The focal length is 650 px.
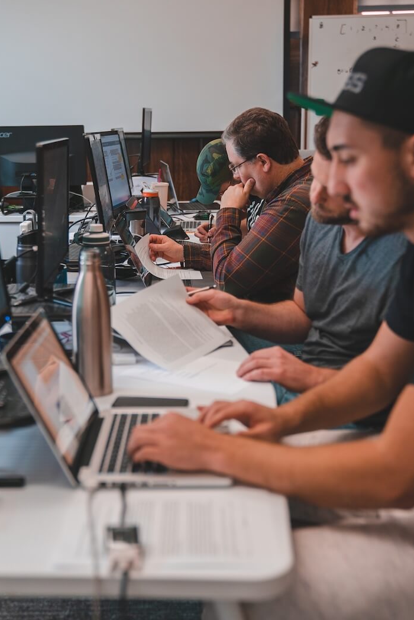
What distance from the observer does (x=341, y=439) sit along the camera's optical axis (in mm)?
1239

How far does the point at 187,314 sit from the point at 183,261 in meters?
0.91

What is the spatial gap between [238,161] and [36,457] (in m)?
1.57

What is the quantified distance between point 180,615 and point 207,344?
66cm

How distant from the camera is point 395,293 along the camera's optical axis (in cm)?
115

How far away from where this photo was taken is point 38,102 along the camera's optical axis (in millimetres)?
5010

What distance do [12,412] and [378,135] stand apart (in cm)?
70

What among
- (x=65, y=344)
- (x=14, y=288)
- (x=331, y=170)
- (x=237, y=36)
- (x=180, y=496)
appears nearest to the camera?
(x=180, y=496)

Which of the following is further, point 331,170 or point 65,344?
point 65,344

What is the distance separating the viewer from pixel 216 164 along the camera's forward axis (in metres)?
2.97

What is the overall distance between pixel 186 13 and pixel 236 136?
303 centimetres

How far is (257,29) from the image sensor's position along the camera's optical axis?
4.85 metres

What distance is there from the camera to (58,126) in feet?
10.4

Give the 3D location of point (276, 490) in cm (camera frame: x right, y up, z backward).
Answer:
(9, -24, -88)

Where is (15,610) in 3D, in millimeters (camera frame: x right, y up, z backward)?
(-462, -724, -1573)

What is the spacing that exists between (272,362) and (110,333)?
353mm

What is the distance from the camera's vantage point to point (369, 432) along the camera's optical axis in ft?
4.06

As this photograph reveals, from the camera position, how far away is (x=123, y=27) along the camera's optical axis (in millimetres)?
4860

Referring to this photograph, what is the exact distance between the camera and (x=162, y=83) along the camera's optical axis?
497 centimetres

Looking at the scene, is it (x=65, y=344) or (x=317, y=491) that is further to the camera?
(x=65, y=344)

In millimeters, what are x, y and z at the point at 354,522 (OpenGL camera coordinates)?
(223, -320, -993)

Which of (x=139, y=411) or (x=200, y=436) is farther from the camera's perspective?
(x=139, y=411)

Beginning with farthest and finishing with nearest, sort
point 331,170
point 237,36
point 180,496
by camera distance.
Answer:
1. point 237,36
2. point 331,170
3. point 180,496
